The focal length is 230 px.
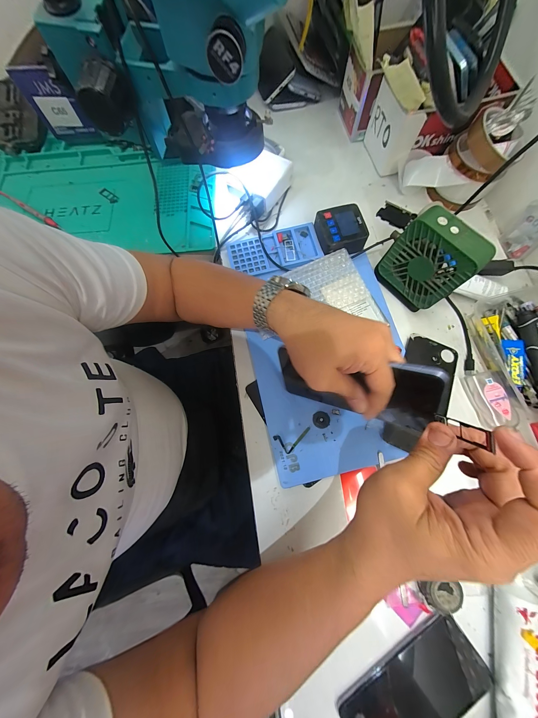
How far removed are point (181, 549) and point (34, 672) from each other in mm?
324

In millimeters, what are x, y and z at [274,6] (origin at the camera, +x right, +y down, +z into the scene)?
(4, -283, 184)

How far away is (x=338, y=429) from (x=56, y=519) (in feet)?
0.96

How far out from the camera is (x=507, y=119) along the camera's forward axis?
308mm

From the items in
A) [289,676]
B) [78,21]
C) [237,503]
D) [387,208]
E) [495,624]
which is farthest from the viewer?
[237,503]

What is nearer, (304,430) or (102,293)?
(102,293)

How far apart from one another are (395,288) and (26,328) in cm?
42.4

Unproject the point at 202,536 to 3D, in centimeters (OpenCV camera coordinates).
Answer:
(-12.7, 33.7, 43.8)

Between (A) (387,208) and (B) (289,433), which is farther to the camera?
(A) (387,208)

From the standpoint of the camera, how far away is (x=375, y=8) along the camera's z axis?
29.9cm

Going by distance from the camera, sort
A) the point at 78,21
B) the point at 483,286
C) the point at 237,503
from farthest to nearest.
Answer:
the point at 237,503 → the point at 483,286 → the point at 78,21

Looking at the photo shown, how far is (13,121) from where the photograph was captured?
460mm

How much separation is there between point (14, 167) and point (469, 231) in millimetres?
823

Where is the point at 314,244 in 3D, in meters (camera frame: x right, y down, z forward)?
(0.075, -0.186, 0.373)

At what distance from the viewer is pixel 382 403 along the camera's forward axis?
21.7 centimetres

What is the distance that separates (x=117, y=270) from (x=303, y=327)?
21.8cm

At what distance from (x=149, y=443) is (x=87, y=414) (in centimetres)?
18.0

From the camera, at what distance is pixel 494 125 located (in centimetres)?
31.4

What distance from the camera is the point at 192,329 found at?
1.15 meters

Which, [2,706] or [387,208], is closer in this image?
[2,706]

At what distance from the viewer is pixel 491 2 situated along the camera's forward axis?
336mm

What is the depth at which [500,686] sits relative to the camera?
236 millimetres

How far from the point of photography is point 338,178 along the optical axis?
0.42 m
